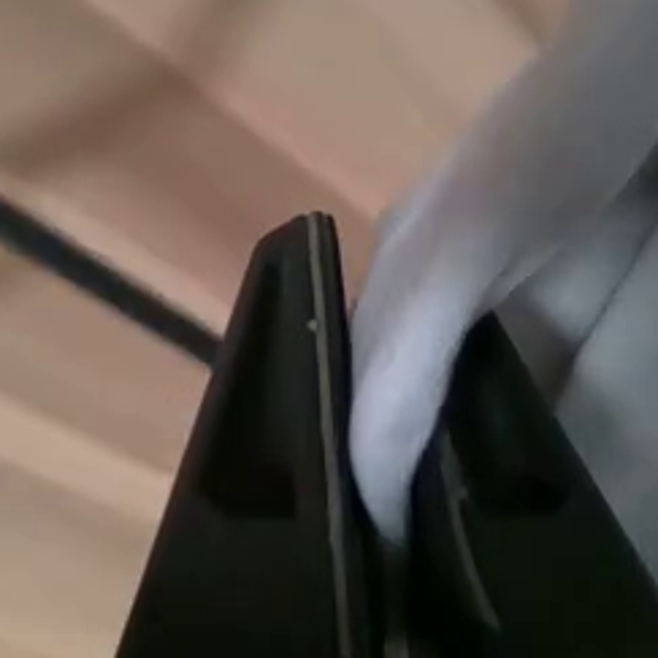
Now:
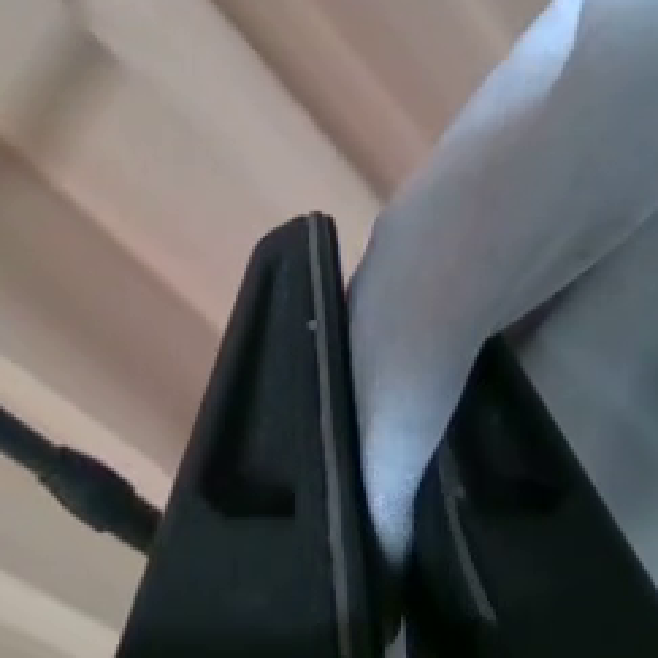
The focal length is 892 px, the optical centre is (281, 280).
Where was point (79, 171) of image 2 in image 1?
[246, 82]
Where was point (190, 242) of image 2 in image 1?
[365, 149]
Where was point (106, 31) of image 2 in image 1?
out of view
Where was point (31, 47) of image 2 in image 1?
out of view
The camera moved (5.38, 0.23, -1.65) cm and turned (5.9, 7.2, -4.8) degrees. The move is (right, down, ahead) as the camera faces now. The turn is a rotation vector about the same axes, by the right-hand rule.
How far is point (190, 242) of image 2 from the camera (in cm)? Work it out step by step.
In image 1: (365, 149)
Lens distortion: small
Corrected for the turn = (365, 149) rotated by (-5.9, -7.2, 4.8) degrees = (259, 245)
Disparity in x = 259 - 190 = 69 px
Pixels from centre = 259 - 281 = -22 px
Depth = (focal length * move right - pixels from centre * move ahead) / disparity = (892 * 5.38 - (-22) * (-1.65)) / 69 = (4798.96 - 36.3) / 69 = 4762.66 / 69 = 69.0 cm
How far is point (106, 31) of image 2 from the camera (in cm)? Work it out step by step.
In image 1: out of view, so can't triangulate
Depth ~ 51.4 cm
